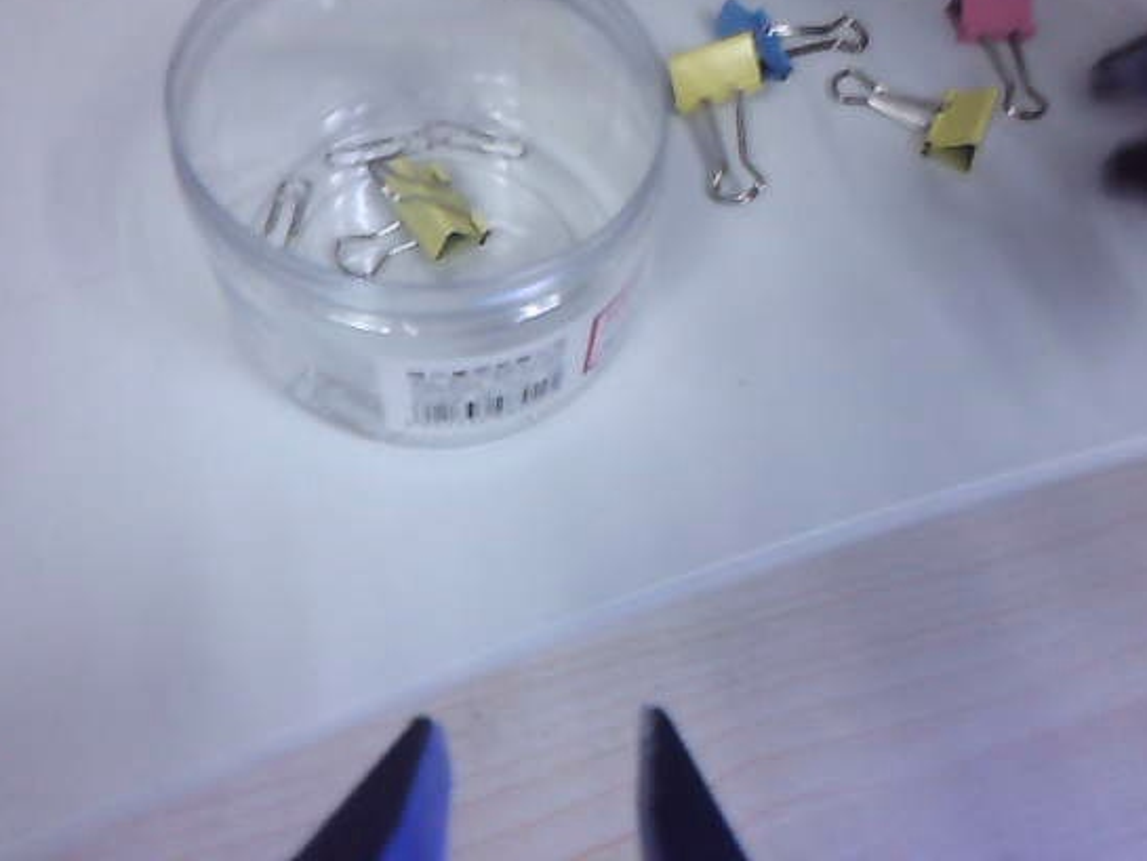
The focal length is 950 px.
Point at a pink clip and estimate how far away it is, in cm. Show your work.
Position in the image: (988, 13)
Endpoints: (952, 14), (1032, 11)
Span in pixels = √((1032 - 952)² + (14 - 11)²) = 80 px
Physical span ≈ 2.7 cm
Depth = focal length × physical span / span in pixels = 950 × 2.7 / 80 = 32.1 cm
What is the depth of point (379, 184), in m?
0.257
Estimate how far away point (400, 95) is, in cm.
27.2
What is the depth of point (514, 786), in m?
0.248
